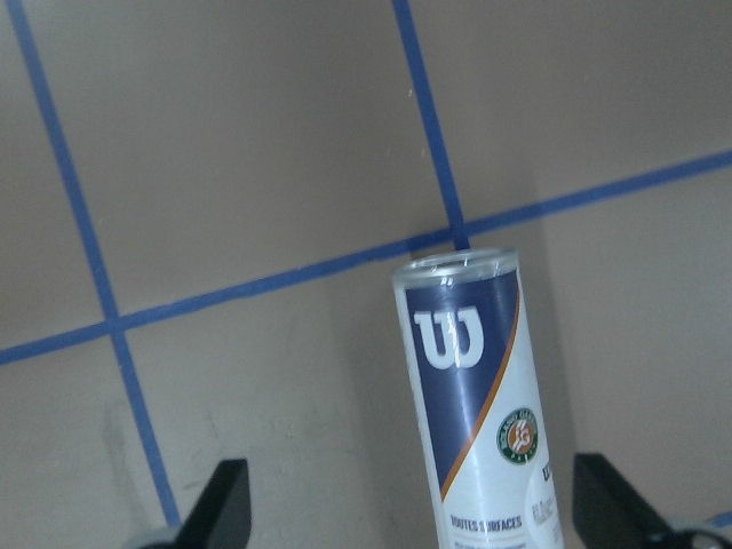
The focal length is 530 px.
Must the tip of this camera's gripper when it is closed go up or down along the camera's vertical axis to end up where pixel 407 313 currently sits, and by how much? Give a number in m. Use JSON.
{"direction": "up", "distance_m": 0.037}

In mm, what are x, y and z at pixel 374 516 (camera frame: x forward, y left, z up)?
(365, -5, -165)

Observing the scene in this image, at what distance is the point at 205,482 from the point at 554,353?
252 millimetres

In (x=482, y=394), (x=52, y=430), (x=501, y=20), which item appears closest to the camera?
(x=482, y=394)

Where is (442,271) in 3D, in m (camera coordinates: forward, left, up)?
(0.279, -0.039, 0.003)

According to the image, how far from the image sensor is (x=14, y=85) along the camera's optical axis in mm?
344

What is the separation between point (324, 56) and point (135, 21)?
12.4 centimetres

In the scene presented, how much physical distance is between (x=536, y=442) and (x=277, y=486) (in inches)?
7.02

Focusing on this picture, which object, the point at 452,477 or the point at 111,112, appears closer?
the point at 452,477

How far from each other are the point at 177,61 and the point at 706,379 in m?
0.408

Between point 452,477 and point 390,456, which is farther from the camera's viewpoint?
point 390,456

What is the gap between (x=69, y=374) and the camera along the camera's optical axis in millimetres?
358

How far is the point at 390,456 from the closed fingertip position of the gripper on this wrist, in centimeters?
21.2

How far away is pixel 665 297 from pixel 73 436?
0.409 meters

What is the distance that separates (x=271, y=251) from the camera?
0.351 m

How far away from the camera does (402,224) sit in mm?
349

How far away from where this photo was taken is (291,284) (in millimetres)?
353

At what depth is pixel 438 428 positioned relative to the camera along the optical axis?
0.968ft

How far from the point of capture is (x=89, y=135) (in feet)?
1.135

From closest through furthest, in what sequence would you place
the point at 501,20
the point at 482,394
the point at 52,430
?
the point at 482,394
the point at 501,20
the point at 52,430

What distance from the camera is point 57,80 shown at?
1.127 ft

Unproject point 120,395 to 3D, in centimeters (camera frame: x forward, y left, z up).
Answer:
(35.9, 16.7, -8.0)

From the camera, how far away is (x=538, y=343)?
355 mm

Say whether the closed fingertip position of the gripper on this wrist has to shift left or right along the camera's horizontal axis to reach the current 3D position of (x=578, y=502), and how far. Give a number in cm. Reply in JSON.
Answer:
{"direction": "right", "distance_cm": 4.4}

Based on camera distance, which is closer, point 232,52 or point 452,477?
point 452,477

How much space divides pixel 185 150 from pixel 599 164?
0.886ft

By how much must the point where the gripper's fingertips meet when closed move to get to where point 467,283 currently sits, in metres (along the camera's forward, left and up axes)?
(0.116, -0.040, 0.054)
